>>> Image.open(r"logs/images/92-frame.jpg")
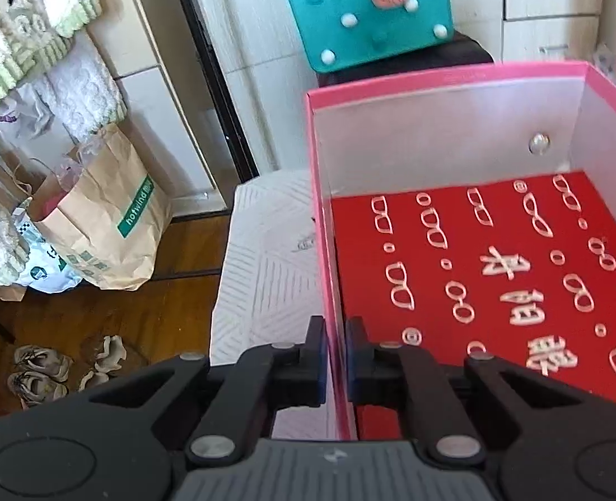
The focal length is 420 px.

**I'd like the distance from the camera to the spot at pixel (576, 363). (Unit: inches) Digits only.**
6.7

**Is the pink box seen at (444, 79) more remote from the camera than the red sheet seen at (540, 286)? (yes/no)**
yes

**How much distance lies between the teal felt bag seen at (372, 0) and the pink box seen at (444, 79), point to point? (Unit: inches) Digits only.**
20.1

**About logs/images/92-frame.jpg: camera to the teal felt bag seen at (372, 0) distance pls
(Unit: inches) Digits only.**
25.1

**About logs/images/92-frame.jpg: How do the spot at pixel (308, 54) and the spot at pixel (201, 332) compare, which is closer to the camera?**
spot at pixel (308, 54)

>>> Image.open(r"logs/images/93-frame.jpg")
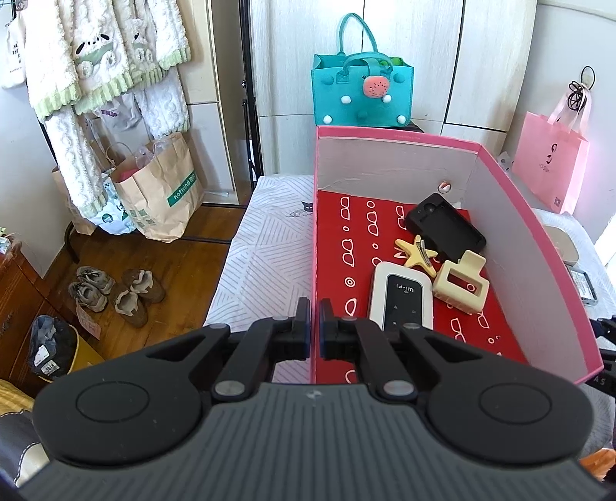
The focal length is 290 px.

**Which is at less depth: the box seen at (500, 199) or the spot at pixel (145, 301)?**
box seen at (500, 199)

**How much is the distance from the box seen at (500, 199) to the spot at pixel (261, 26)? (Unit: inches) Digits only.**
34.1

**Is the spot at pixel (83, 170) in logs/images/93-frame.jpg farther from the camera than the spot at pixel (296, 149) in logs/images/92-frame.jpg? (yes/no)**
no

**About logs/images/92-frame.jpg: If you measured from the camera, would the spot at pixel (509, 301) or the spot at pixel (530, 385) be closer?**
spot at pixel (530, 385)

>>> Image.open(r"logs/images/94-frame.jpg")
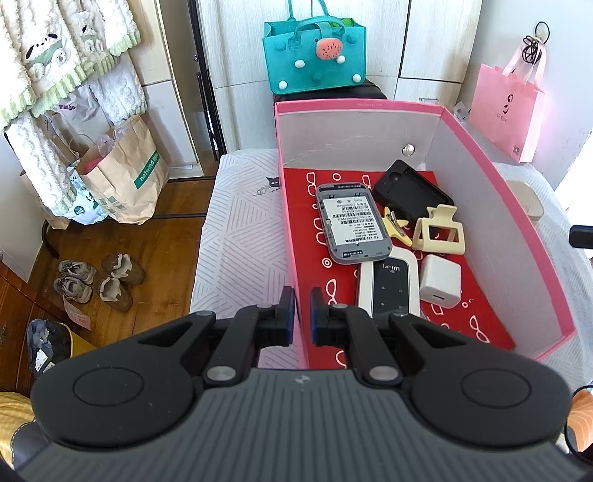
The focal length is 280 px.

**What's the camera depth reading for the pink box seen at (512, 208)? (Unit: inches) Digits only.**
7.9

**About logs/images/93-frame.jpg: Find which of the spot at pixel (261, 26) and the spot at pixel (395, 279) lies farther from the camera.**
spot at pixel (261, 26)

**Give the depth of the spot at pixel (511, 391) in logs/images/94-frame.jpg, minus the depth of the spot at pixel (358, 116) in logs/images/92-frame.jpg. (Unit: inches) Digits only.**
-8.6

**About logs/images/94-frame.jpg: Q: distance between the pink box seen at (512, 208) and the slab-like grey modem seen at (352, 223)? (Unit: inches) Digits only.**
6.3

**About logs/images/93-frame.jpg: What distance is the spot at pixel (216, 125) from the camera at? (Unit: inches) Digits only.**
42.7

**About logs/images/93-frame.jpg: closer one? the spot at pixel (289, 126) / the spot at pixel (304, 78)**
spot at pixel (304, 78)

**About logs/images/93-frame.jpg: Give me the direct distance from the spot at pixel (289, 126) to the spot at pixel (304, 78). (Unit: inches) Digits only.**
7.8

